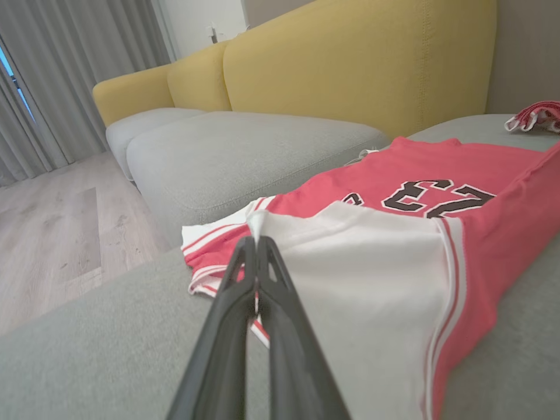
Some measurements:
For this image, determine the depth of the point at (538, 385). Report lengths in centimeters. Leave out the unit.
15
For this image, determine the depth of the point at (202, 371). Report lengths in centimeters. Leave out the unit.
6
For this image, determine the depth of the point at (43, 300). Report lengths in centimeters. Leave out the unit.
89
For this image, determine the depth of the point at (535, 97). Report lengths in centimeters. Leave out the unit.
77
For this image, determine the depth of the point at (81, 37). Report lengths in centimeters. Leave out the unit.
267
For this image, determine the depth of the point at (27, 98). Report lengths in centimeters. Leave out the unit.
257
